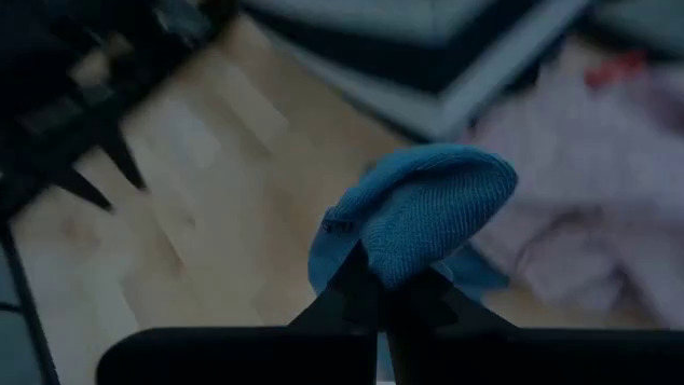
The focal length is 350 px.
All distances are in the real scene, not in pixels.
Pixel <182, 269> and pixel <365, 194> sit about 39.3 centimetres from each other.
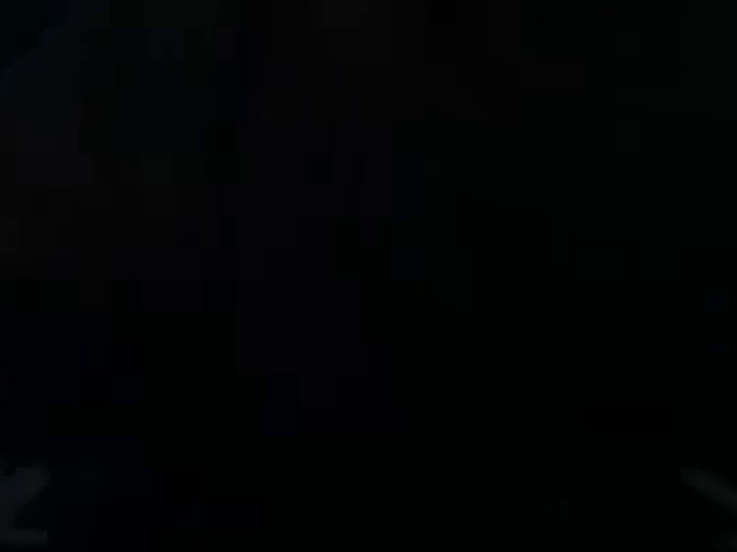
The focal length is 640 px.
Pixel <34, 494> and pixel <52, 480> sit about 0.3 centimetres from each other.
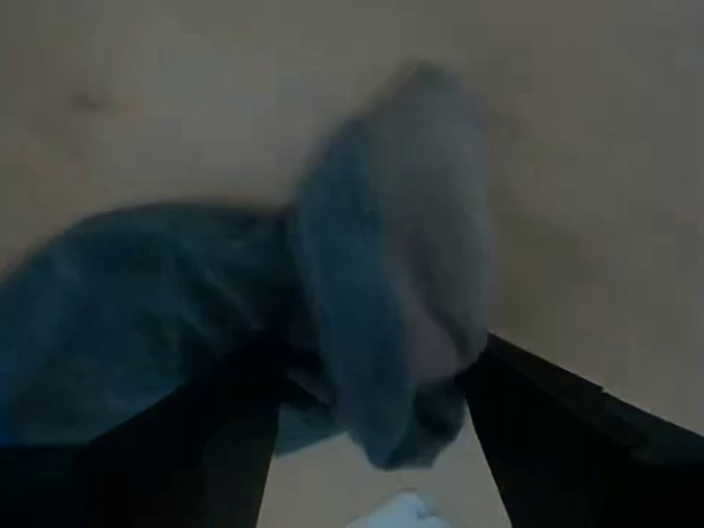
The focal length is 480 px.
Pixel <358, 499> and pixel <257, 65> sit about 11.2 centimetres from each other.
